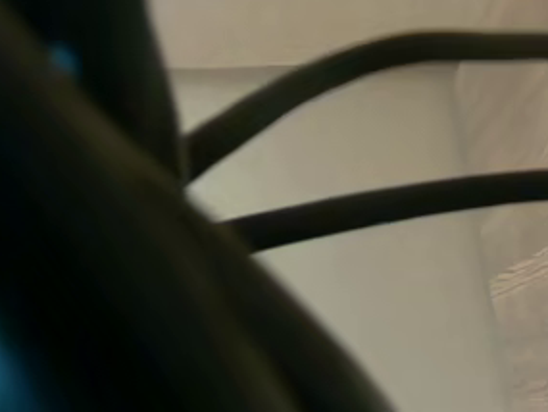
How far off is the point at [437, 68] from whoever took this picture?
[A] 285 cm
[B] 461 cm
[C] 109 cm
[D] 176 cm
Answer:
[C]
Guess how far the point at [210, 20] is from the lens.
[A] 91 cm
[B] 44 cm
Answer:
[A]
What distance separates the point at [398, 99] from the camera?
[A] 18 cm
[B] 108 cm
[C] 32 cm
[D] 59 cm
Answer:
[B]
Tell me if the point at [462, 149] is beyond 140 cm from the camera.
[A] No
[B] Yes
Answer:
[A]
